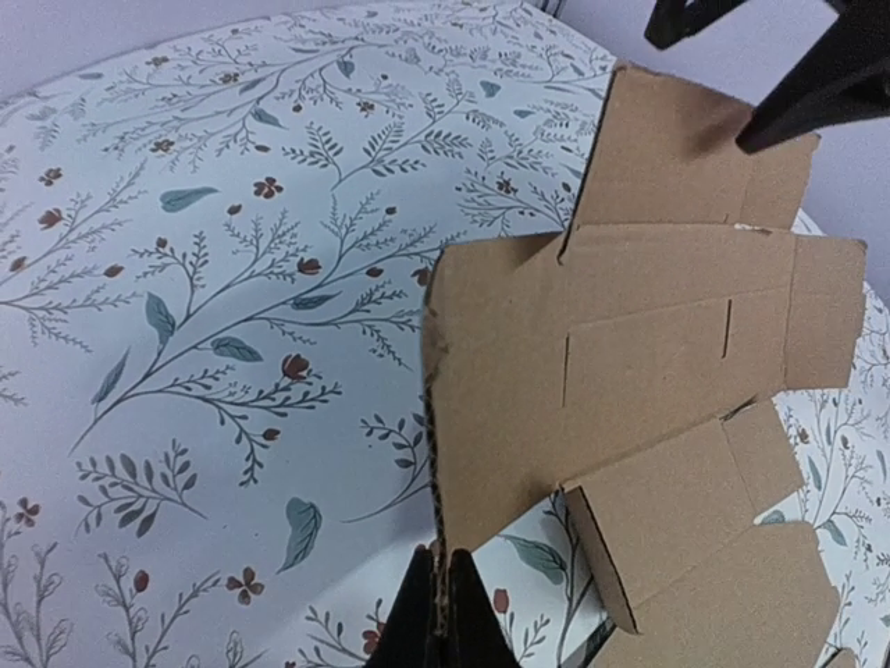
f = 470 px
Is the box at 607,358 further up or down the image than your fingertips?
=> Up.
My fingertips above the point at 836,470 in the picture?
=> No.
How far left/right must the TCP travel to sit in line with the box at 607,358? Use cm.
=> Right 6.2 cm.
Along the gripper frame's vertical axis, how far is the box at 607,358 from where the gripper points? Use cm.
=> Up 0.4 cm.
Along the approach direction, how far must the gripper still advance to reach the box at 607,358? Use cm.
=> 8.9 cm.
